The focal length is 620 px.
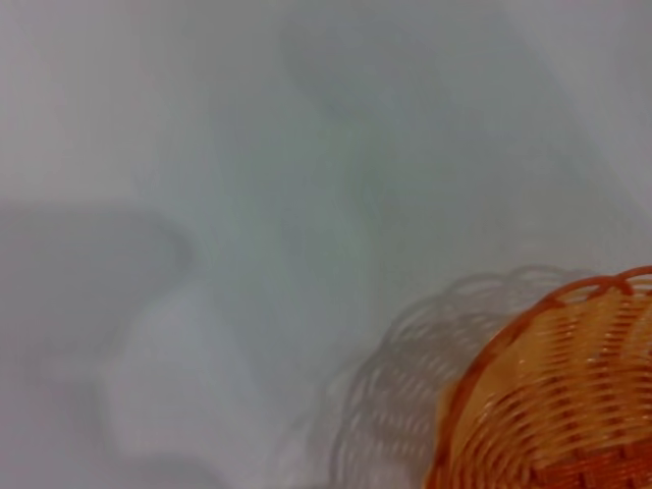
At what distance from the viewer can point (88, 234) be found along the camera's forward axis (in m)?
0.208

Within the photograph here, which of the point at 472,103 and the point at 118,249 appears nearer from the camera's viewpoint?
the point at 118,249

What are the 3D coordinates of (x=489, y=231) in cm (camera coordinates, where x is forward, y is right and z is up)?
(26.3, 7.2, 0.7)

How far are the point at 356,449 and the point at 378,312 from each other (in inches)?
1.99

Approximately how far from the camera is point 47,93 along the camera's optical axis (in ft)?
0.704

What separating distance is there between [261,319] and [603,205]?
0.561ft

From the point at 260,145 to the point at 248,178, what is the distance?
0.015 meters

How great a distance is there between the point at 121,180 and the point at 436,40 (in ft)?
0.498

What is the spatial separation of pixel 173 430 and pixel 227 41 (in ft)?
0.477

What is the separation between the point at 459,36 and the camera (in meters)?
0.282

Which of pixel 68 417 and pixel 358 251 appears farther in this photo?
pixel 358 251

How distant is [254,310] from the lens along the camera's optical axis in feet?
0.724

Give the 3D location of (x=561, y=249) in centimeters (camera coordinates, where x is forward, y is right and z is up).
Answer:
(27.3, 10.6, -0.1)

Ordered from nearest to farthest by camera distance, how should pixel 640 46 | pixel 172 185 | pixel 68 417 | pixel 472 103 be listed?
pixel 68 417
pixel 172 185
pixel 472 103
pixel 640 46

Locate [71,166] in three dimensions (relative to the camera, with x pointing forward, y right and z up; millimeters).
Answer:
(211, -84, 27)

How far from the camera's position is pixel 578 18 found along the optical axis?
0.311 m

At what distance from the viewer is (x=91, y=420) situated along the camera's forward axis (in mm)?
195

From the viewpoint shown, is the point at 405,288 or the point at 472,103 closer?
the point at 405,288

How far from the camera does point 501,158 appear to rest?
274 millimetres

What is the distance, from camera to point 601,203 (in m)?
0.287

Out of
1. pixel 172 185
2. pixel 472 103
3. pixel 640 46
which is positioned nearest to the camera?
pixel 172 185

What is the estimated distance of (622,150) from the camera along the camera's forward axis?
30.0cm

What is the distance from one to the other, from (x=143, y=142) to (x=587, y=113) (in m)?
0.206
